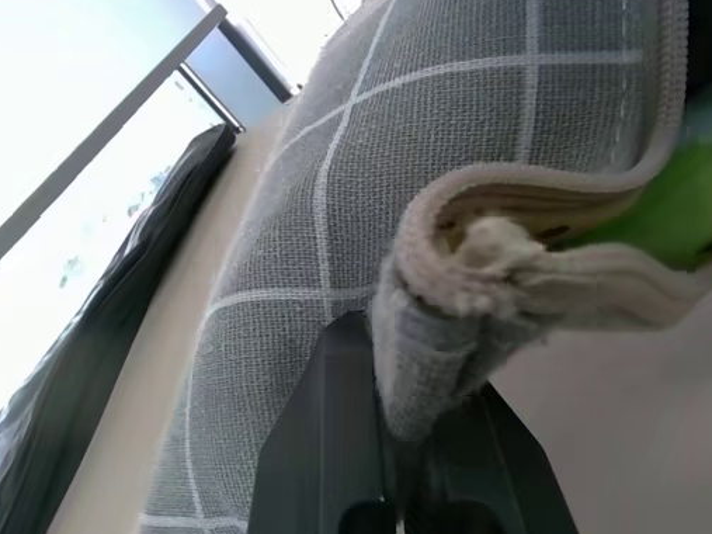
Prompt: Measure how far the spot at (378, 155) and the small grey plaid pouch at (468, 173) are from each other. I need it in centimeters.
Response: 3.7 centimetres.

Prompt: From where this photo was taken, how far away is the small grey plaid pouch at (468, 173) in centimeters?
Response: 6.9 centimetres.

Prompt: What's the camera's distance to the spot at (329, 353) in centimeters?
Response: 7.8 centimetres.

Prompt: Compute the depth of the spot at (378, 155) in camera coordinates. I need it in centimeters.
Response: 10.3 centimetres.

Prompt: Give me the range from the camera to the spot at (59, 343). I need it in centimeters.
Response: 38.3 centimetres.

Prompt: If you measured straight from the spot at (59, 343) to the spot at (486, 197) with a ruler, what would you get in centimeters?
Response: 39.2 centimetres.

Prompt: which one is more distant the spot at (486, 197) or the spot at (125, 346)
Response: The spot at (125, 346).

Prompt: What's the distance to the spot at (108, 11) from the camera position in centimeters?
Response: 103.8 centimetres.

